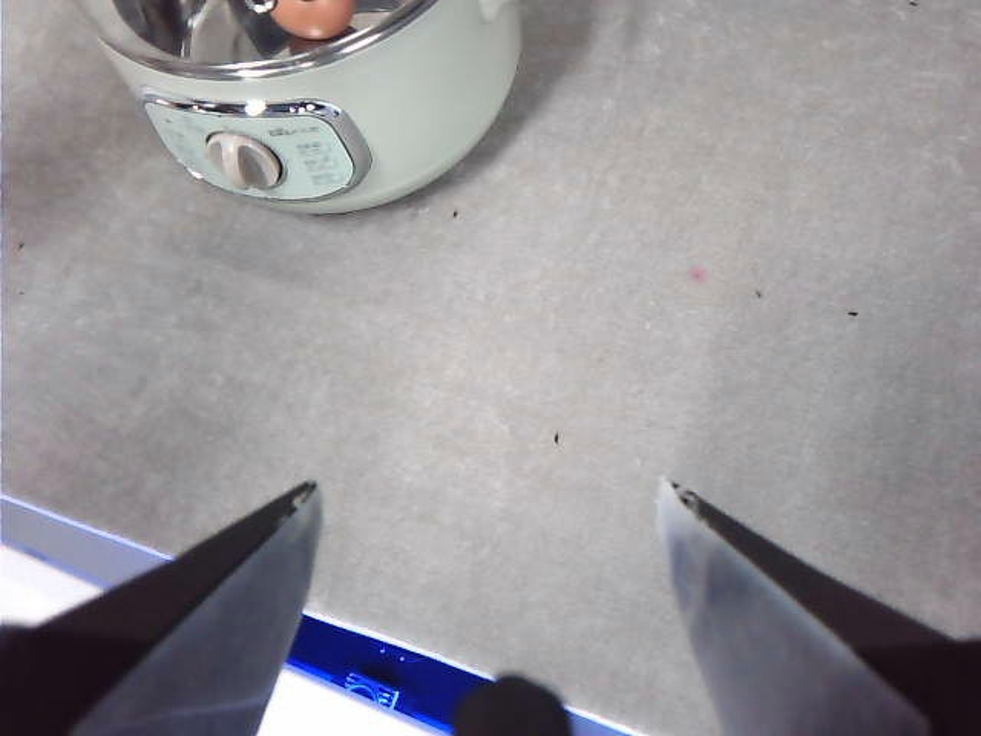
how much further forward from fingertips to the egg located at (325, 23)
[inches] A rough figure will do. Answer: I'd say 15 in.
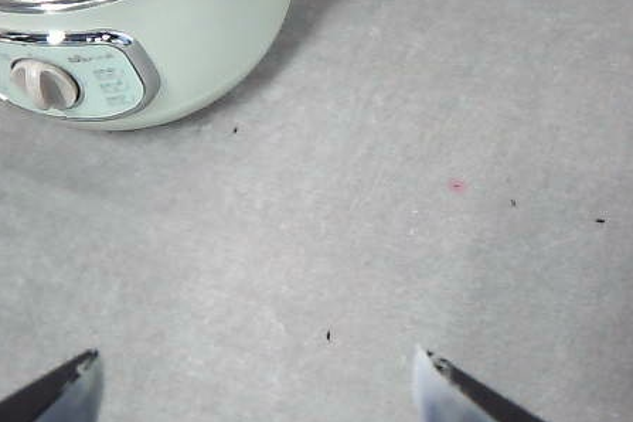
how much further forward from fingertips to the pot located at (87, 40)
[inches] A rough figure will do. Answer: I'd say 10 in.
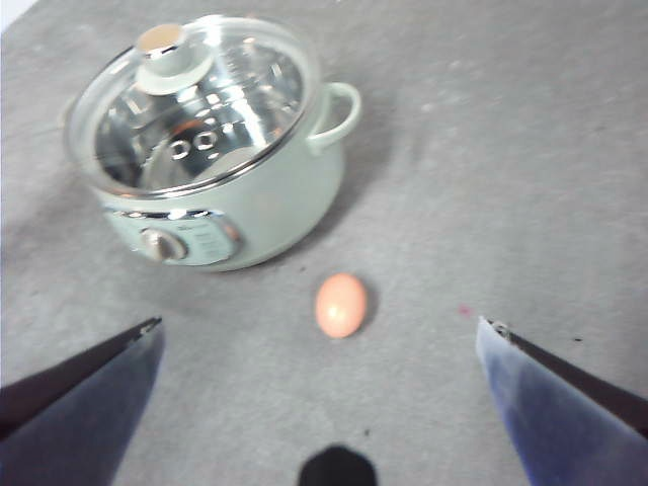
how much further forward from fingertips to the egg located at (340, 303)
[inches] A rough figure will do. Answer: I'd say 9 in.
